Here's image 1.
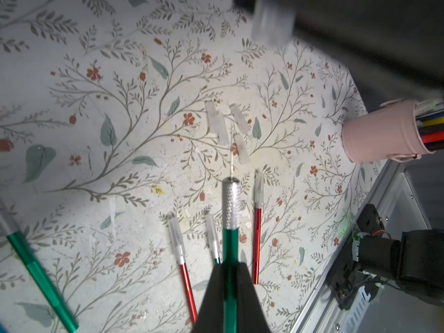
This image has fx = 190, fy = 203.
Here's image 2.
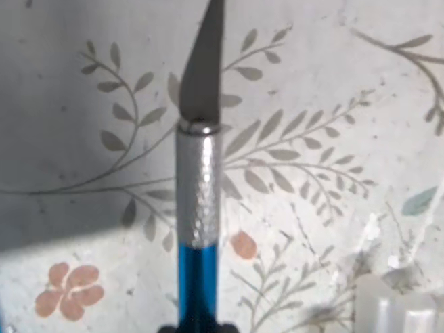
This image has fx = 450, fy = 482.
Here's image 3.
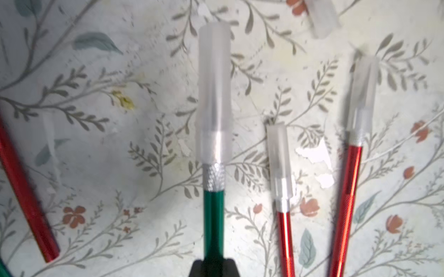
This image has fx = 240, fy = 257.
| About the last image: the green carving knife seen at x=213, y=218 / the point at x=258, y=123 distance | 7.3 centimetres |
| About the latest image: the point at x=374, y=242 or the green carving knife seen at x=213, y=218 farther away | the point at x=374, y=242 |
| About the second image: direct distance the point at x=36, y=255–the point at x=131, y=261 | 2.4 centimetres |
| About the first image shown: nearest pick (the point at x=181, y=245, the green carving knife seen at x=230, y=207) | the green carving knife seen at x=230, y=207 |
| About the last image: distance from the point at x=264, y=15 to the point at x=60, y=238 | 17.3 centimetres |
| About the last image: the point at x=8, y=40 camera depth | 12.6 centimetres |
